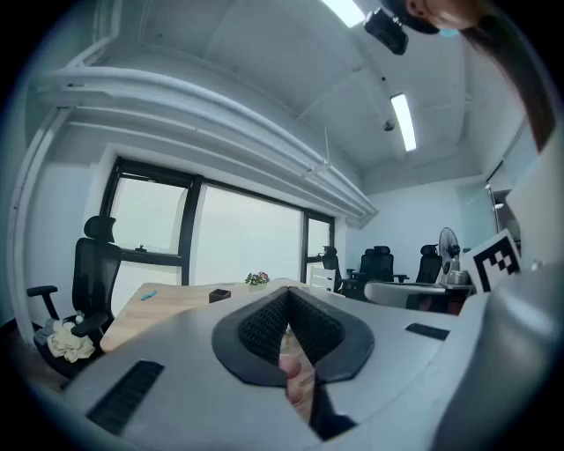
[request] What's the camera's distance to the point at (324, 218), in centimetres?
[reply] 255.3cm
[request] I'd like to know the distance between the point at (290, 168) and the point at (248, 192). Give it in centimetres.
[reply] 59.7cm
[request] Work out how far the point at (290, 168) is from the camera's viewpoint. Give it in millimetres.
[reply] 1438mm
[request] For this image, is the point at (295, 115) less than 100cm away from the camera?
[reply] no
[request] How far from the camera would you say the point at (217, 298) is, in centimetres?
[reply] 56.2cm
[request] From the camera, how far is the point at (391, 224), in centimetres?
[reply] 258.8cm
